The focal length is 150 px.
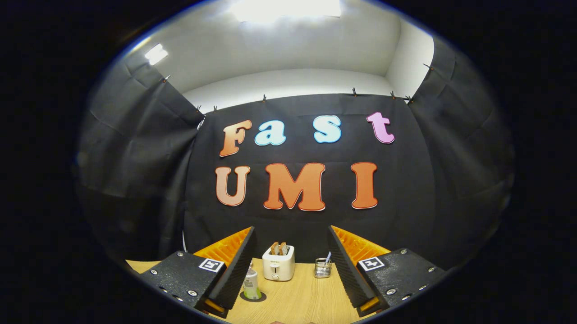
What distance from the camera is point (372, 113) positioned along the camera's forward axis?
3.068ft

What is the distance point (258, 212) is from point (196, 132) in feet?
3.72

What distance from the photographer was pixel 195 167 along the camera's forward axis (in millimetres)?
1075

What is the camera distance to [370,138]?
87.0 centimetres

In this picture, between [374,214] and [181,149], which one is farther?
[181,149]

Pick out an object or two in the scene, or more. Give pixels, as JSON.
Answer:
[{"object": "dark round coaster", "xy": [262, 298]}, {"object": "small clear glass holder", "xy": [323, 268]}, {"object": "white toaster", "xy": [278, 265]}, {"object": "wooden table", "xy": [297, 302]}]

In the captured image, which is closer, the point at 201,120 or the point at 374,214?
the point at 374,214

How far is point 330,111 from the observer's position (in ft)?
3.34

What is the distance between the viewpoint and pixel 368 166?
810mm

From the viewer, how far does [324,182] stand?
836 mm

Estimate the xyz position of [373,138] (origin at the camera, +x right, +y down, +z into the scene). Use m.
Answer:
(0.544, -0.224, 0.864)

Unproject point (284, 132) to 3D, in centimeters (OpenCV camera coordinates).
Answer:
(-5.1, -28.5, 102.1)

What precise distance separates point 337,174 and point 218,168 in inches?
33.14

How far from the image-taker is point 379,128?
87.5cm

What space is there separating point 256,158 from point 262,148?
95 millimetres

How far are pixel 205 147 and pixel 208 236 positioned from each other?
0.85 metres

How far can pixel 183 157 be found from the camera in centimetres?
105.3
